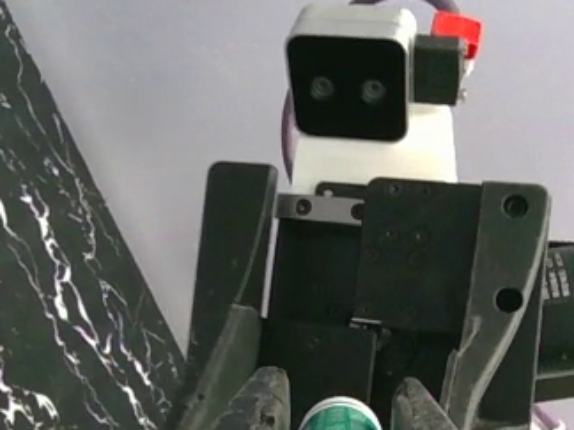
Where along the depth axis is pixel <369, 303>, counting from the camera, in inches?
Roughly 9.8in.
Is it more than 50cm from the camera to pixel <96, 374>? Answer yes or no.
Yes.
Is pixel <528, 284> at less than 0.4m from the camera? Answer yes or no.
Yes.
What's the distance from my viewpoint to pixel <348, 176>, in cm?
It's 27.9cm away.
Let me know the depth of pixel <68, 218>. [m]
That's 0.709m.
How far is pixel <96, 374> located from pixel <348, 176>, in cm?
Roughly 45.7cm.
